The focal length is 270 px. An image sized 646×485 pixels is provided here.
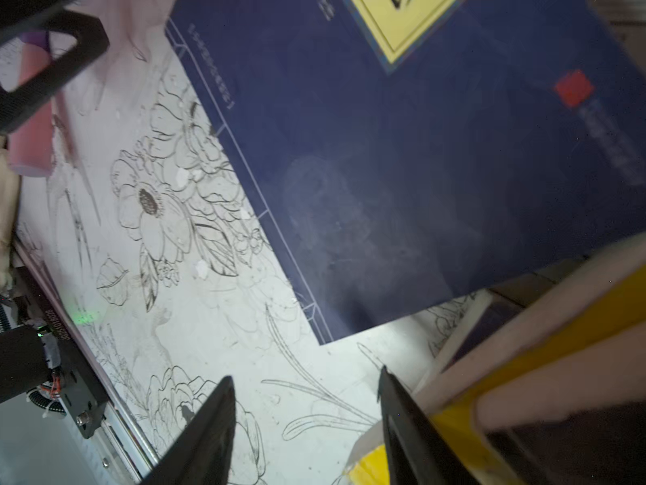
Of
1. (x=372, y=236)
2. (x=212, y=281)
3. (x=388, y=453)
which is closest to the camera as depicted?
(x=388, y=453)

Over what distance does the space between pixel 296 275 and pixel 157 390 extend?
7.17 inches

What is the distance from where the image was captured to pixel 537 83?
0.256 feet

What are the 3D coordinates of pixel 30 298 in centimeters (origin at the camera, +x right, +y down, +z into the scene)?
(-33.6, 6.0, 29.3)

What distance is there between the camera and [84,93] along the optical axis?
20.6 cm

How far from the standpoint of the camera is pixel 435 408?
8.7 centimetres

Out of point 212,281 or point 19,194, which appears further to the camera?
point 19,194

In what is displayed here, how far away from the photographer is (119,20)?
0.176m

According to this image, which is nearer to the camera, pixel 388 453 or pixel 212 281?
pixel 388 453

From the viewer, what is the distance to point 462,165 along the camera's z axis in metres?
0.090

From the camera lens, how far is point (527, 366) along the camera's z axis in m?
0.076

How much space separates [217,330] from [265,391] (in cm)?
4.8

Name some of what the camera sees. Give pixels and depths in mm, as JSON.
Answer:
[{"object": "pink cylinder", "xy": [31, 138], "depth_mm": 199}, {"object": "yellow book", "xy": [368, 469], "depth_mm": 104}, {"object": "yellow label", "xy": [401, 23], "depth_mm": 93}]

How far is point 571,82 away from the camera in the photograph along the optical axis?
7.5 cm

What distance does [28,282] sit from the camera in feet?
0.970

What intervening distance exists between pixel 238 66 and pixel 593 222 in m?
0.146

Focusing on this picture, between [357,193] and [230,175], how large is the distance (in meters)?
0.082

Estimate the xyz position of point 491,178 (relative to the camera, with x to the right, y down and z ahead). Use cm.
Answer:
(5.1, -1.8, 8.6)
